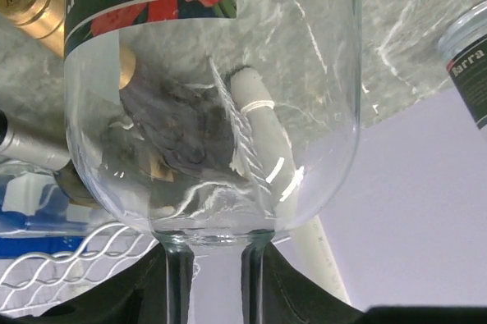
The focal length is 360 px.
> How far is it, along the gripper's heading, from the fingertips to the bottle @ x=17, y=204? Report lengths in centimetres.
Around 14.6 centimetres forward.
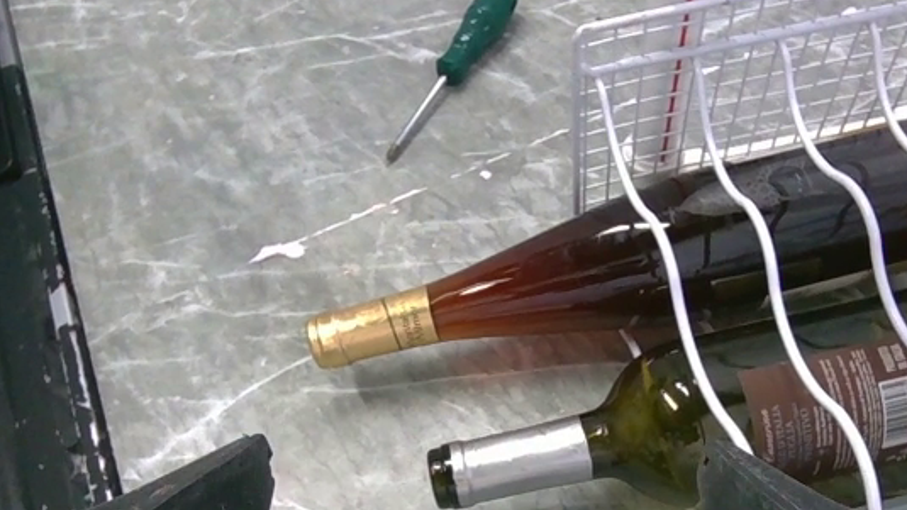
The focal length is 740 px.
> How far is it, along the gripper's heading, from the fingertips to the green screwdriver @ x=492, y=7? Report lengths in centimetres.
Around 42.2 centimetres forward.
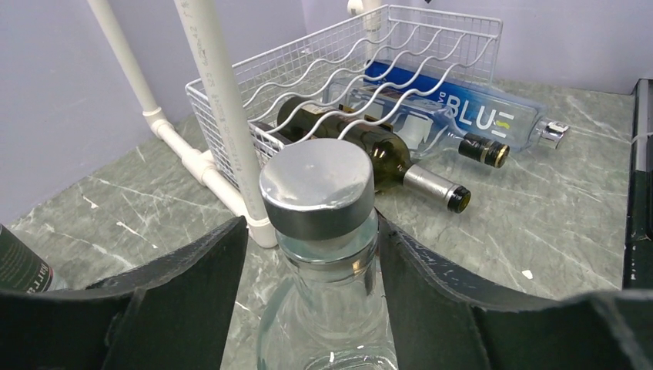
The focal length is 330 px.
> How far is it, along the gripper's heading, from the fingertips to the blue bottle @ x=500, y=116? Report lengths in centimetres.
Around 26.0 centimetres forward.
